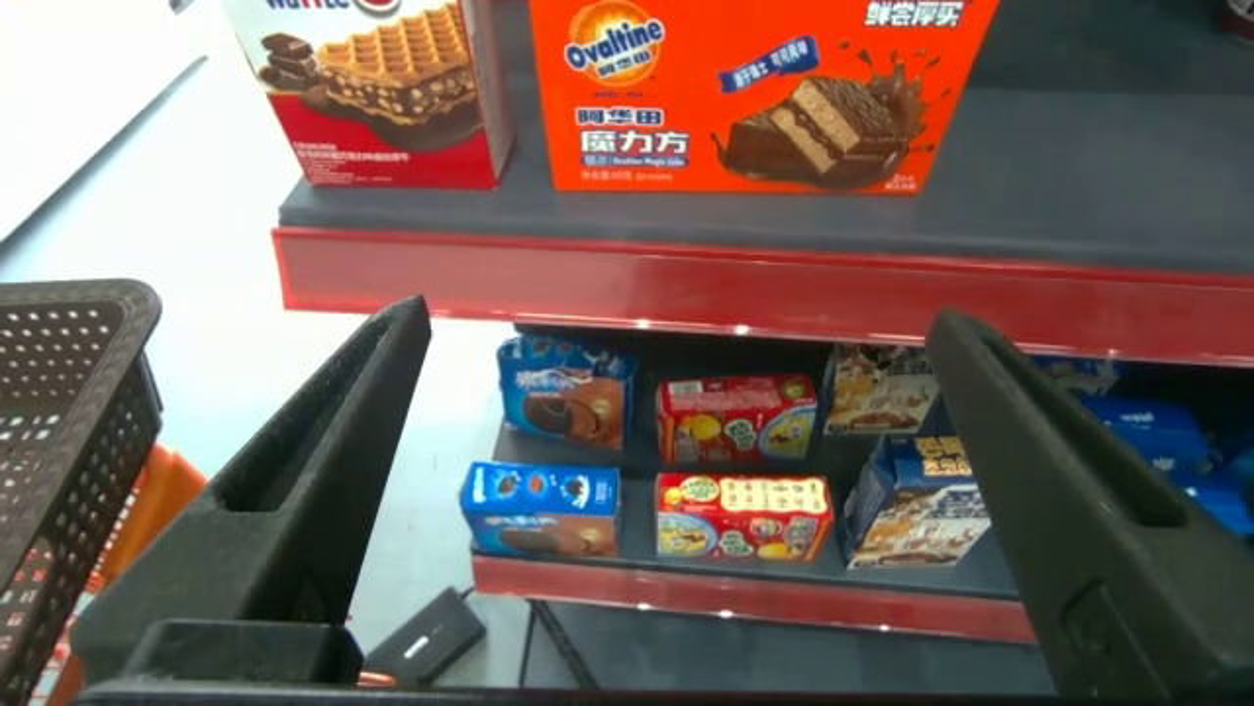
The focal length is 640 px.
How much is the distance from the red shelf lip at (1108, 312) to the orange box at (772, 97) in m? Just the number.
0.156
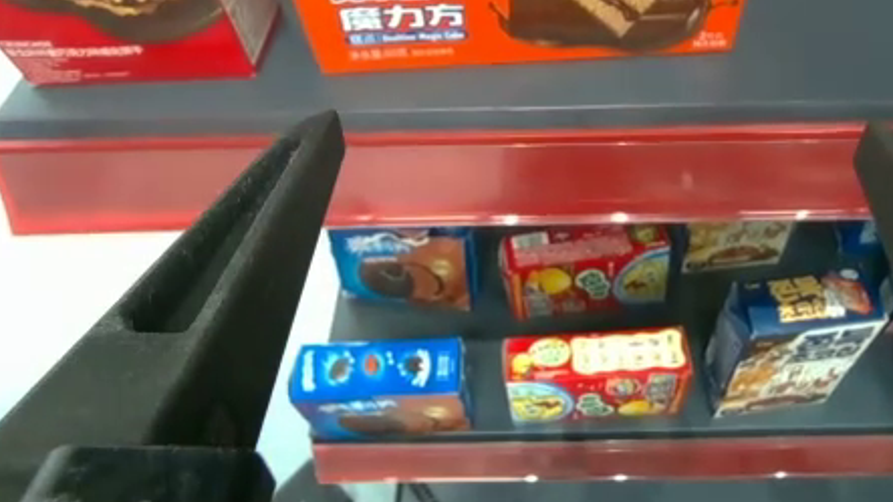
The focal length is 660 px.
How much is the distance from the red shelf lip at (754, 170) to the dark blue cracker box at (377, 390) in m? Just the number.
0.328
